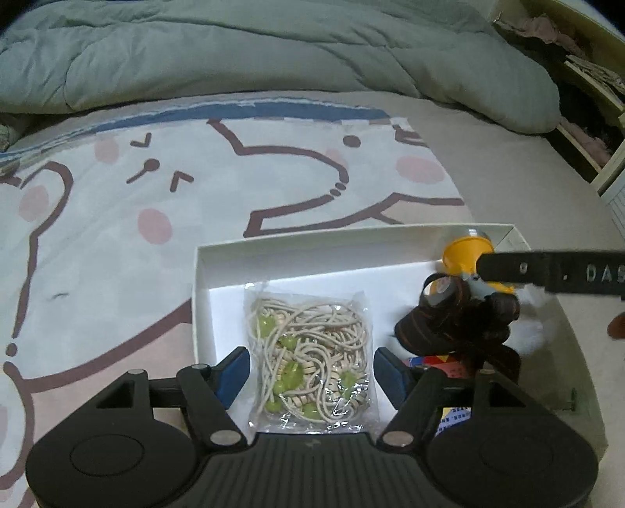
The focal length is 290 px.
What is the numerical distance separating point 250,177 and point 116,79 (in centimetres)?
34.8

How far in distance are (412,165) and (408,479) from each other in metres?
0.368

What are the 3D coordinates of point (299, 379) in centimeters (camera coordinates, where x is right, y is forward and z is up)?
(-0.7, 16.5, -5.5)

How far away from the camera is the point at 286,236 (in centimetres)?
19.5

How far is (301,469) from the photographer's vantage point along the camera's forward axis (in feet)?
0.168

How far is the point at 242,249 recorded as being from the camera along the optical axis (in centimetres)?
19.1

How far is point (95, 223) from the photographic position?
0.700ft

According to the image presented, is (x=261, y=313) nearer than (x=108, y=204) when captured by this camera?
Yes

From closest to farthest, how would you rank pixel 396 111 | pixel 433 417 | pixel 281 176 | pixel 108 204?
pixel 433 417 < pixel 108 204 < pixel 281 176 < pixel 396 111

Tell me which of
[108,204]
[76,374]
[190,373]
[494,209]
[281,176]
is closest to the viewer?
[190,373]

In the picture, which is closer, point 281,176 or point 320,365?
point 320,365

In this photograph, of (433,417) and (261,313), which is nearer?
(433,417)

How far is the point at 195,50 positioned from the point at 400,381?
1.771 feet

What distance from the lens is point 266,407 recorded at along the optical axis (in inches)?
6.21

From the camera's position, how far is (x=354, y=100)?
45.9 cm

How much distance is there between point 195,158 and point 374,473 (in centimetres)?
30.7

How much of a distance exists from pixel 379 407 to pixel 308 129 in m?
0.325

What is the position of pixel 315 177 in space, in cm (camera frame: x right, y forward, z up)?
(0.4, 30.5, 11.8)

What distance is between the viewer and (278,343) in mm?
174

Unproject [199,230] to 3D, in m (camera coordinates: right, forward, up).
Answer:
(-0.098, 0.239, 0.048)

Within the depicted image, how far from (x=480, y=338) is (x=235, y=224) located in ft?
0.730

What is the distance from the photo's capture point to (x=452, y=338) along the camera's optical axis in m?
0.189

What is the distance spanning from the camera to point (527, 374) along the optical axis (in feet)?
0.657
